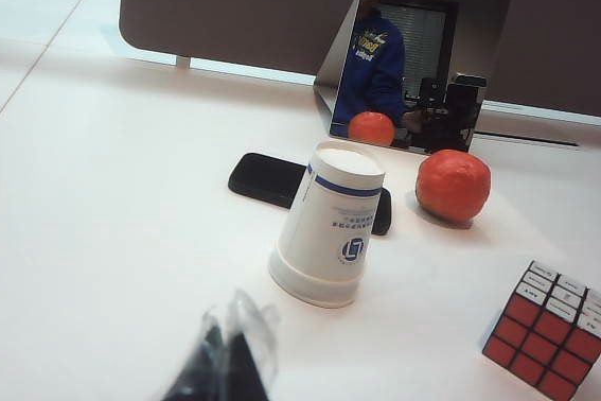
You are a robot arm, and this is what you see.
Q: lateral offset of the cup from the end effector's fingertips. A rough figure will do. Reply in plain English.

Measured left/right from the fingertips, the cup sits 4 centimetres right.

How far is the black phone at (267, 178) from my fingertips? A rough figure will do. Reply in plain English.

Distance from the claw tips to the black phone at (267, 178) is estimated at 39 centimetres.

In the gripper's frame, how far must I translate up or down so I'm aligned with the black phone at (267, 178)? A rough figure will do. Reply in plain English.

In the end effector's frame, the vertical correction needed to align with the black phone at (267, 178) is 18 centimetres down.

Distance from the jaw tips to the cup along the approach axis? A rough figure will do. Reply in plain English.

The axial distance from the jaws to the cup is 20 centimetres.

